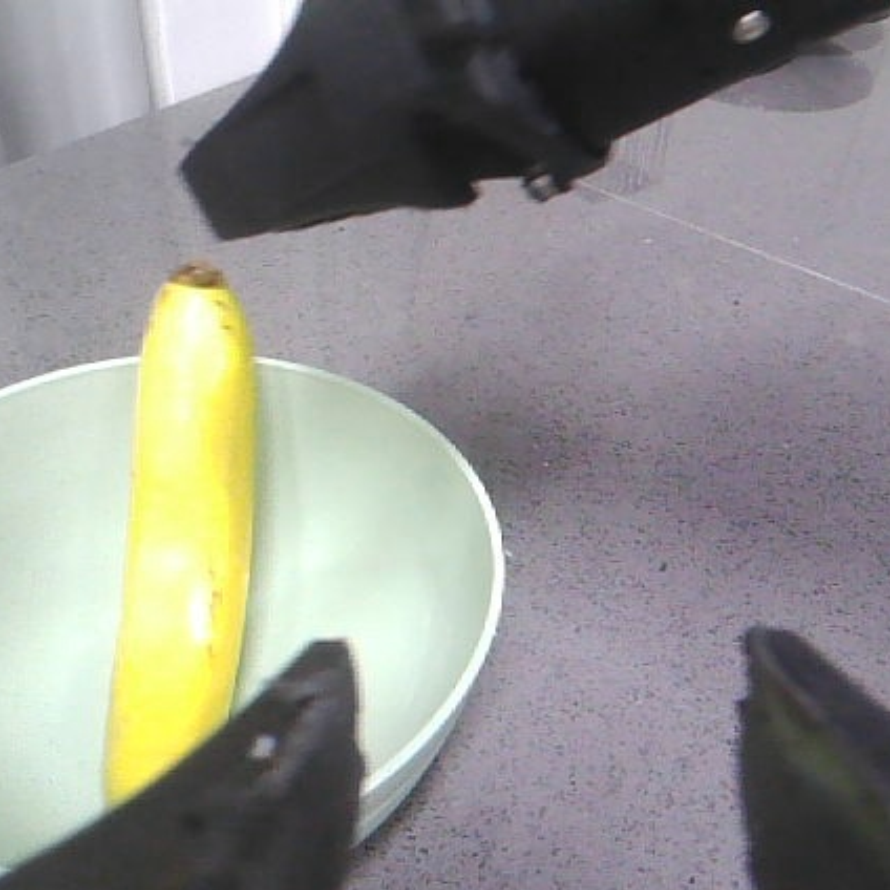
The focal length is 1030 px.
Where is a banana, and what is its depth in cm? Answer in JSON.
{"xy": [192, 504], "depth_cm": 33.5}
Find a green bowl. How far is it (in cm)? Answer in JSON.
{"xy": [5, 498], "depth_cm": 35.2}
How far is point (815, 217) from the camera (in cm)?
70.9
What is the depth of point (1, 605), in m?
0.342
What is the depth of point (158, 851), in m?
0.069
